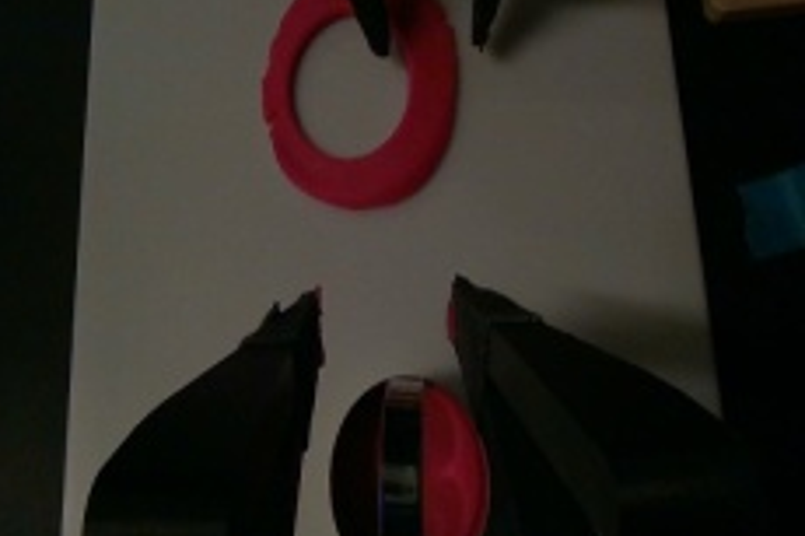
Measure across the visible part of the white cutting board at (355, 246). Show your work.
Actual span ≈ 25.7 cm
Opposite edges: (83, 232), (698, 265)
Apparent span = √((698 - 83)² + (265 - 232)²) = 616 px
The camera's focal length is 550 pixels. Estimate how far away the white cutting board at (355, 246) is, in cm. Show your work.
Distance from the camera = focal length · actual span / apparent span = 550 · 25.7 / 616 = 22.9 cm
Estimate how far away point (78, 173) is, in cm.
25.1
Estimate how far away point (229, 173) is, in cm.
24.0
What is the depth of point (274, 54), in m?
0.242
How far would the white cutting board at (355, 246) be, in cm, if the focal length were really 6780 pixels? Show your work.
Distance from the camera = focal length · actual span / apparent span = 6780 · 25.7 / 616 = 282.9 cm
